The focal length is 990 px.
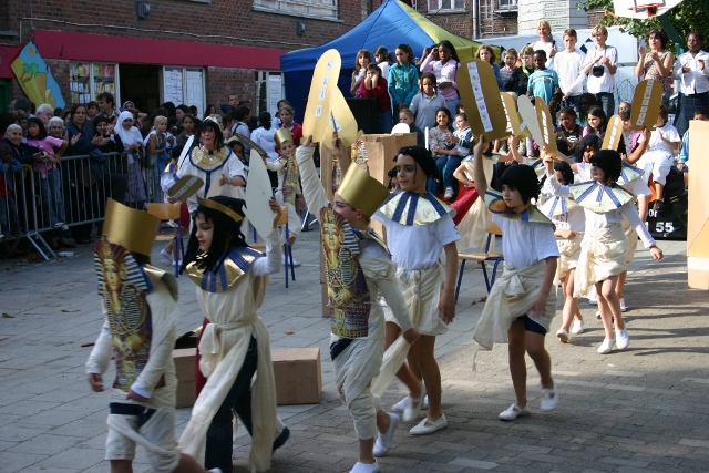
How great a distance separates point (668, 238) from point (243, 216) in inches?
381

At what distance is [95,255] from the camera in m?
4.63

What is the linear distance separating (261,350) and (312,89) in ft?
6.33

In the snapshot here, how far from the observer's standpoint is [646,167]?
12.9 metres

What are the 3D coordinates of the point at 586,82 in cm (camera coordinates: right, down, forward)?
(359, -238, 1527)

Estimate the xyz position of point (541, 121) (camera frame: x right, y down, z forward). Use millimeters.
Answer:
(1452, -896, 7676)

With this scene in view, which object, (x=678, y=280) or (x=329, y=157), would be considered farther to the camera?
(x=678, y=280)

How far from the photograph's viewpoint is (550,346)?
8156mm

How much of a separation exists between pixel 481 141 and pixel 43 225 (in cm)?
880

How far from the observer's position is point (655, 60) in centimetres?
1450

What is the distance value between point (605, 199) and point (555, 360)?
53.7 inches

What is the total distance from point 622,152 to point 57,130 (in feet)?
24.7

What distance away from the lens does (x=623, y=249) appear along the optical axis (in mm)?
8008

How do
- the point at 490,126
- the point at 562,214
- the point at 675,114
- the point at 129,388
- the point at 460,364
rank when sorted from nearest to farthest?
the point at 129,388, the point at 490,126, the point at 460,364, the point at 562,214, the point at 675,114

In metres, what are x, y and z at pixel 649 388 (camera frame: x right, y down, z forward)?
(2.04, 1.05, 6.80)

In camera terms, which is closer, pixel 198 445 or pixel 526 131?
pixel 198 445

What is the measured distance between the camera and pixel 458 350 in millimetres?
7965

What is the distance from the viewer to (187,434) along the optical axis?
4883mm

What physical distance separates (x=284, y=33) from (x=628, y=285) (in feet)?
52.2

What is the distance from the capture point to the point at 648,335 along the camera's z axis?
8492 millimetres

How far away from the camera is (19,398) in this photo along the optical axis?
6.82 meters

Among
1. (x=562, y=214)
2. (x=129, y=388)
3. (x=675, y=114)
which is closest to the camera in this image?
(x=129, y=388)

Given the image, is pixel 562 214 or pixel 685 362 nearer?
pixel 685 362
